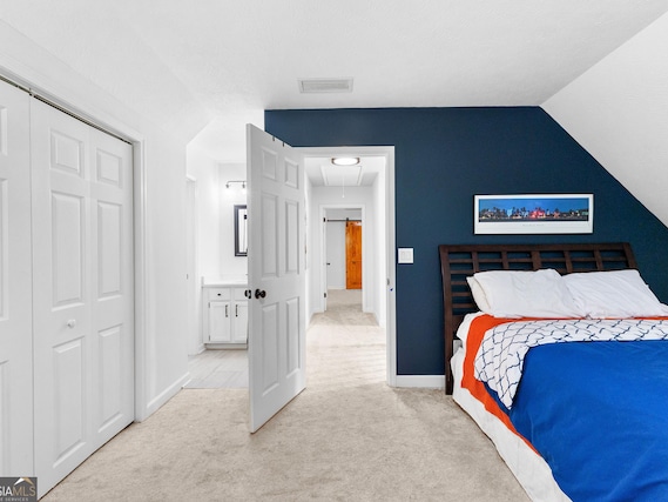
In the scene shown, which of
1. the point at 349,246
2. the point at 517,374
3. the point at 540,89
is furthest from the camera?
the point at 349,246

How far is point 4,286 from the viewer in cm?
174

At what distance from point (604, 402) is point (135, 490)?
2.26 metres

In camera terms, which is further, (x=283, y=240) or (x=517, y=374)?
(x=283, y=240)

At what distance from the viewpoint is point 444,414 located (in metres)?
2.89

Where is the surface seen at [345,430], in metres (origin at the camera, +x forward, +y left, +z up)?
(2.63, -0.08, -1.24)

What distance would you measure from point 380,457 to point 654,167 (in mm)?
3062

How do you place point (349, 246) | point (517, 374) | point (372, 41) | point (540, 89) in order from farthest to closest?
point (349, 246) → point (540, 89) → point (372, 41) → point (517, 374)

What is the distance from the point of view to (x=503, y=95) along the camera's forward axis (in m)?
3.25

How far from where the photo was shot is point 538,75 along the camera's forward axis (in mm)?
2879

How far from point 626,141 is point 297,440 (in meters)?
3.38

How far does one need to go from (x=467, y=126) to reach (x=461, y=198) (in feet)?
2.17

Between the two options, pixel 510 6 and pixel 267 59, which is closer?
pixel 510 6

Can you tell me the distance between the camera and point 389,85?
9.99 feet

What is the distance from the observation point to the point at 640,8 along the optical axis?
2.05m

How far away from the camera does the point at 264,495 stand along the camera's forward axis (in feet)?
6.41

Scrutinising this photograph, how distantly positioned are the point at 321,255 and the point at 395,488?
5.86m

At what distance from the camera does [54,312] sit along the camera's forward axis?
204 cm

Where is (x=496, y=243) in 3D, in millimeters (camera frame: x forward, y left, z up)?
(3466, -1483, 64)

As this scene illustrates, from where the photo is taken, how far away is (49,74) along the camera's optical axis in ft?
6.49

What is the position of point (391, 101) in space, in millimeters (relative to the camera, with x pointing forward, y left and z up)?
(3368, -511, 1320)

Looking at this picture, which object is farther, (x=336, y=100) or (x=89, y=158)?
(x=336, y=100)

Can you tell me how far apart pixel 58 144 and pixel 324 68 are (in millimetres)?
1766
